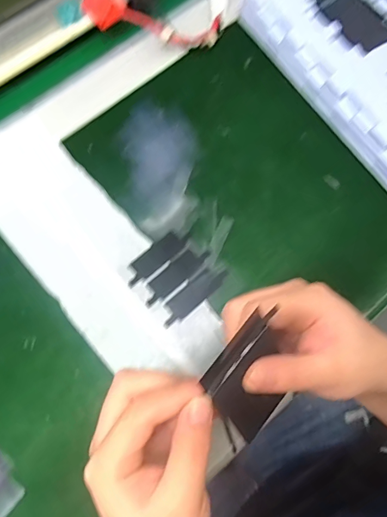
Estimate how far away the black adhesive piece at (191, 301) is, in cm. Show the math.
Opposite edges: (164, 324), (226, 272)
Physical size ≈ 6.6 cm
Size in the image = sqrt((226 - 164)^2 + (324 - 272)^2) = 81 px
Focal length ≈ 410 px
Depth = focal length * physical size / size in the image = 410 * 6.6 / 81 = 33.4 cm
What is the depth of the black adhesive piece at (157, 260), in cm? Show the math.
Opposite edges: (128, 283), (186, 236)
Physical size ≈ 6.3 cm
Size in the image = sqrt((186 - 128)^2 + (283 - 236)^2) = 75 px
Depth = focal length * physical size / size in the image = 410 * 6.3 / 75 = 34.4 cm
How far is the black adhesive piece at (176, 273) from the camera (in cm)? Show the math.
Opposite edges: (147, 301), (205, 255)
Physical size ≈ 6.2 cm
Size in the image = sqrt((205 - 147)^2 + (301 - 255)^2) = 74 px
Depth = focal length * physical size / size in the image = 410 * 6.2 / 74 = 34.4 cm
